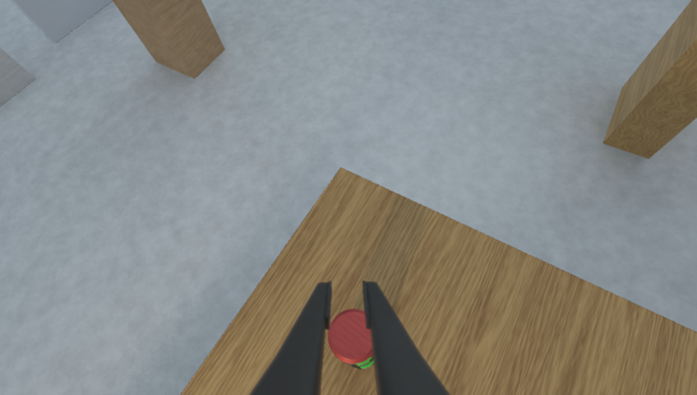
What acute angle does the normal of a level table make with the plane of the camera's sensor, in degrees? 61
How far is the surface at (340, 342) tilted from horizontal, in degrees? 0
